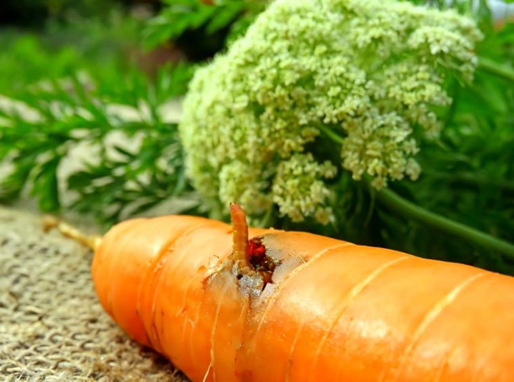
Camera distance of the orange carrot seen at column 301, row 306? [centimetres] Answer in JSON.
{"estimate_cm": 16.1}
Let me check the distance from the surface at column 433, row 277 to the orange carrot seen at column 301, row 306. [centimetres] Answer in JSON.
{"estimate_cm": 2.9}
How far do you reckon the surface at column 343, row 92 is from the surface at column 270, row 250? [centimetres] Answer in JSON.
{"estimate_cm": 4.8}
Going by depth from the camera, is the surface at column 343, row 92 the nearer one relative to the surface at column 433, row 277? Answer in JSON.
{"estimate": false}
